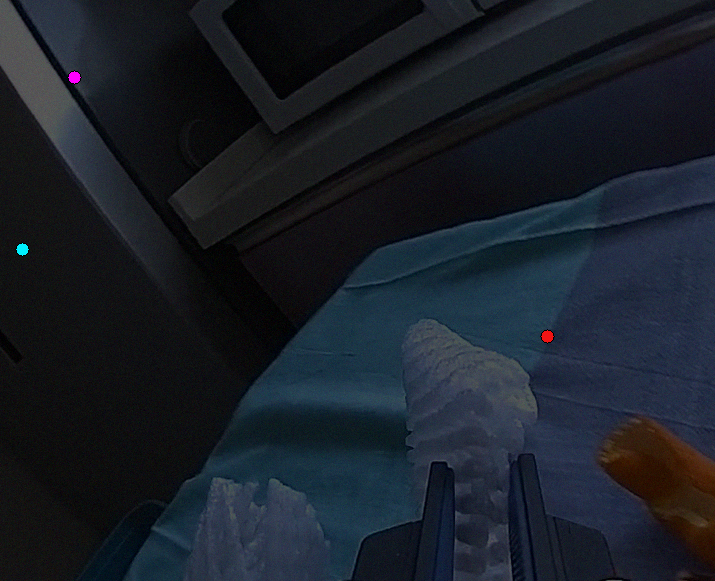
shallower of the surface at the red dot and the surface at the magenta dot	the surface at the red dot
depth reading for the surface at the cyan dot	839 millimeters
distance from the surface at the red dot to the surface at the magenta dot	731 millimeters
